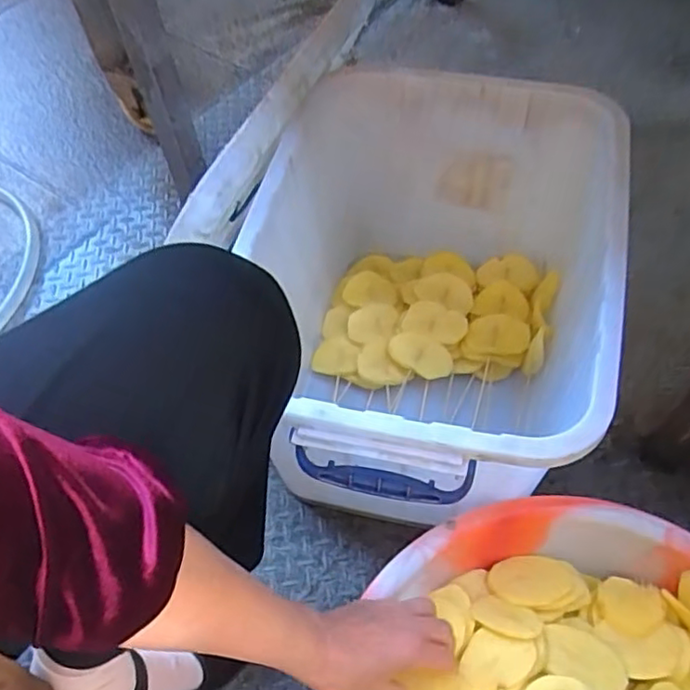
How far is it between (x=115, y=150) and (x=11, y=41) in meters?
0.407

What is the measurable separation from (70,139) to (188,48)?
275 millimetres

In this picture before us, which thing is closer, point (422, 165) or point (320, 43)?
point (320, 43)

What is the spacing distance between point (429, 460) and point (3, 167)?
92.8cm

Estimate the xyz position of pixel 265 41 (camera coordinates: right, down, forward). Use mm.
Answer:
(-140, -533, 1234)

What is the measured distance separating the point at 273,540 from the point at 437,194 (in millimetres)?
464

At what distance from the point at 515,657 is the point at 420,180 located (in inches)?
21.84

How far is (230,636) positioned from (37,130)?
1029mm

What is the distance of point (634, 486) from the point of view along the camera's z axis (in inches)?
27.92

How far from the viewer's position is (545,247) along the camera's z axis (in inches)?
31.85

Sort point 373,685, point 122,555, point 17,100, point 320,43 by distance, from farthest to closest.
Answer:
point 17,100 > point 320,43 > point 373,685 > point 122,555

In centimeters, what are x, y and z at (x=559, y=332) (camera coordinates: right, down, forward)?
(24.2, -1.1, 71.7)

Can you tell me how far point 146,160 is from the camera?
1079 mm

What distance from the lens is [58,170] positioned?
107.3 centimetres

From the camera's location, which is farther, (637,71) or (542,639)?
(637,71)

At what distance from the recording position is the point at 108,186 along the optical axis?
105.1 centimetres

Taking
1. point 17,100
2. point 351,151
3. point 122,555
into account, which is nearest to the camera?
point 122,555

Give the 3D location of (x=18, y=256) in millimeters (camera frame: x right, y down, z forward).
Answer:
(-469, -121, 960)

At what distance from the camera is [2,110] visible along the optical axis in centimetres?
117.8

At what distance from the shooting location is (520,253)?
0.823 meters

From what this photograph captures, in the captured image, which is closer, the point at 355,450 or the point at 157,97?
the point at 355,450

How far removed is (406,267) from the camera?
33.04 inches

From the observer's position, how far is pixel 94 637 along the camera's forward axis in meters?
0.289
